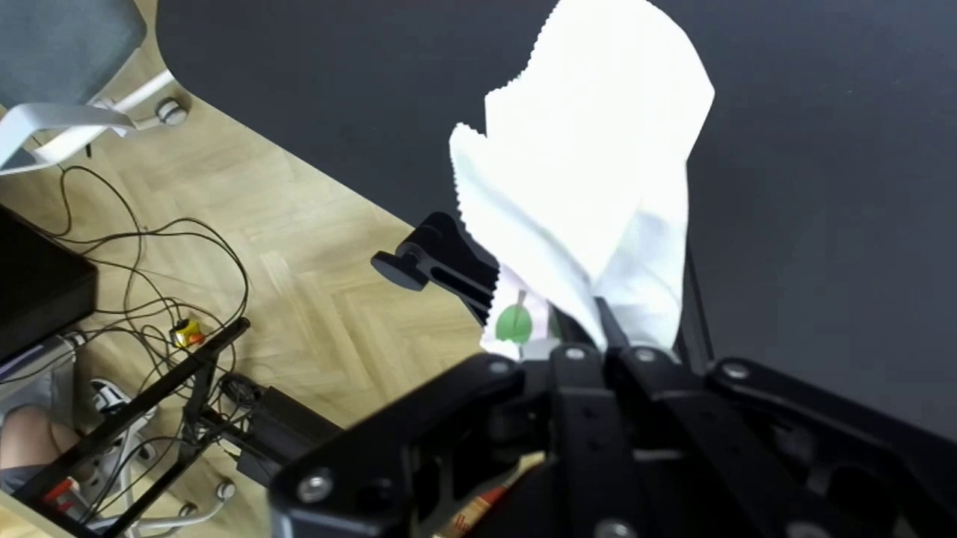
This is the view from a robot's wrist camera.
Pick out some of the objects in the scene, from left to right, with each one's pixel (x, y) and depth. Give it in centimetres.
1. gray office chair: [42, 376]; 210.7 cm
2. black box: [46, 288]; 187.8 cm
3. gray office chair: [57, 57]; 100.9 cm
4. white sneaker: [108, 397]; 230.5 cm
5. black box: [282, 430]; 194.5 cm

